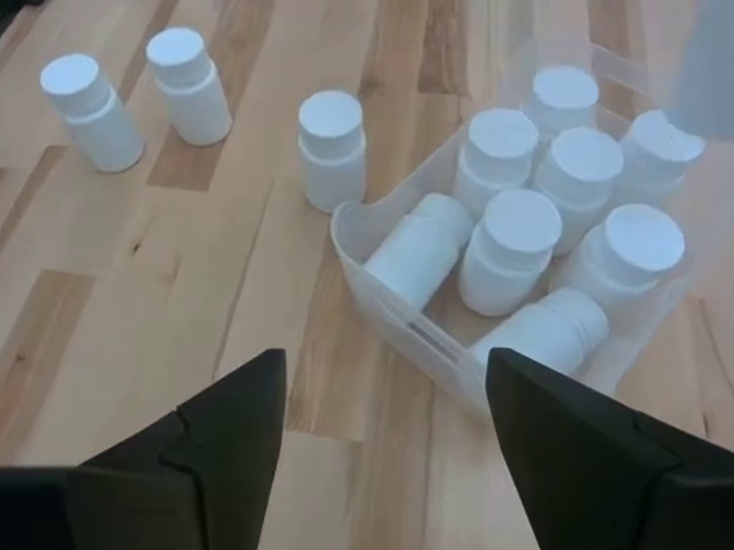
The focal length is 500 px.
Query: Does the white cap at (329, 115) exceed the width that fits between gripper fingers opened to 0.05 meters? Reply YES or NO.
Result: NO.
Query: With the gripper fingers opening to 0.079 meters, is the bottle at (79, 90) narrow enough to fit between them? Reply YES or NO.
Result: YES.
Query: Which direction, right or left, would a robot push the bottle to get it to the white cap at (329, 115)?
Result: Right.
